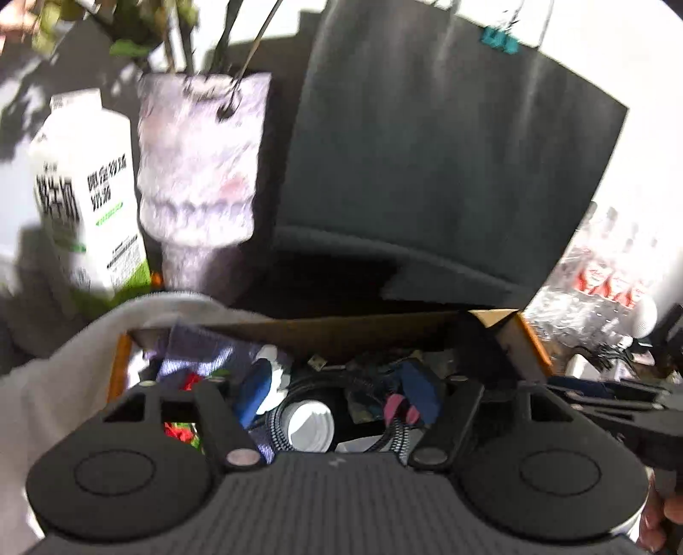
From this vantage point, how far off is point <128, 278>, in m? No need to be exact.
I'd estimate 0.26 m.

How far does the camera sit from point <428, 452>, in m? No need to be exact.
Looks like 0.06 m.

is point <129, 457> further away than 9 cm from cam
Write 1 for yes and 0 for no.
0

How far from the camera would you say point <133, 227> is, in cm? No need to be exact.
25 cm.

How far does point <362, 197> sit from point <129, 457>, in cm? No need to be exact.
Just about 22 cm.

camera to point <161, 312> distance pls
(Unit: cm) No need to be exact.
22 cm.

